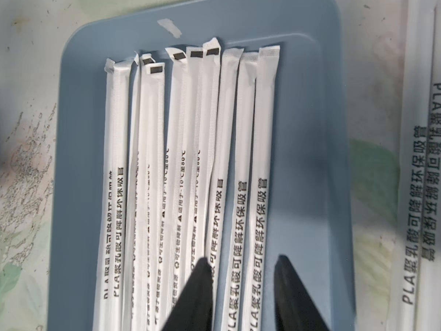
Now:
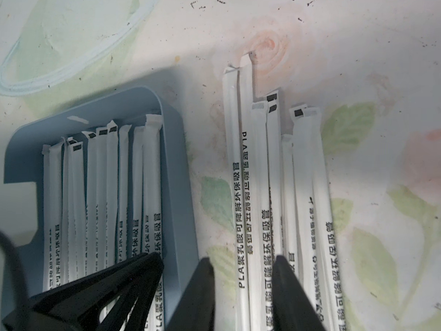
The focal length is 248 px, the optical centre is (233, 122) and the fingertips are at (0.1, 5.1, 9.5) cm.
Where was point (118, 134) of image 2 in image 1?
[221, 60]
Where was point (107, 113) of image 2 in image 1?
[213, 25]
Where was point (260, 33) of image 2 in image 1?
out of view
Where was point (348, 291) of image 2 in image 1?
out of view
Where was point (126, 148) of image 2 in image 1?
[232, 81]
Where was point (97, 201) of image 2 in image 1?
[184, 146]
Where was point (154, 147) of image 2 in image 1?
[268, 89]
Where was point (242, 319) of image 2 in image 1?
out of view
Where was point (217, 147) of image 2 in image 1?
[381, 100]
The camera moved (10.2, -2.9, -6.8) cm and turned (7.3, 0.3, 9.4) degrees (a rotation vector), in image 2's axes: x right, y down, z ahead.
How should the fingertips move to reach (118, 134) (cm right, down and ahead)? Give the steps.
In image 1: (221, 60)
Lens distortion: small
With the camera's turn undone = (221, 60) rotated by (-7.3, -0.3, -9.4) degrees = (213, 95)
Shift in x = 213 − 118 = 95 px
Pixels from centre = 213 − 233 = -20 px
Depth = (focal length × move right − pixels from centre × move ahead) ÷ shift = (248 × 10.2 − (-20) × (-6.8)) ÷ 95 = (2529.6 − 136) ÷ 95 = 2393.6 ÷ 95 = 25.2 cm
Right of the camera = (x − centre x) × depth ÷ focal length = (118 − 233) × 25.2 ÷ 248 = -11.7 cm
Down from the camera = (y − centre y) × depth ÷ focal length = (134 − 122) × 25.2 ÷ 248 = 1.2 cm
Offset = (right, down, depth) − fingertips = (-11.7, 1.2, 25.2) − (0.1, 5.1, 9.5) = (-11.8, -3.9, 15.7) cm
Would the fingertips close on that exact spot? no
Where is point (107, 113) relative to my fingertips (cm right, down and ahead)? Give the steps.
In image 1: (213, 25)
Lens distortion: small
With the camera's turn undone = (213, 25) rotated by (-7.3, -0.3, -9.4) degrees = (200, 64)
Shift in x = 200 − 107 = 93 px
Pixels from centre = 200 − 233 = -33 px
Depth = (focal length × move right − pixels from centre × move ahead) ÷ shift = (248 × 10.2 − (-33) × (-6.8)) ÷ 93 = (2529.6 − 224.4) ÷ 93 = 2305.2 ÷ 93 = 24.8 cm
Right of the camera = (x − centre x) × depth ÷ focal length = (107 − 233) × 24.8 ÷ 248 = -12.6 cm
Down from the camera = (y − centre y) × depth ÷ focal length = (113 − 122) × 24.8 ÷ 248 = -0.9 cm
Offset = (right, down, depth) − fingertips = (-12.6, -0.9, 24.8) − (0.1, 5.1, 9.5) = (-12.7, -6.0, 15.3) cm
Would the fingertips close on that exact spot? no
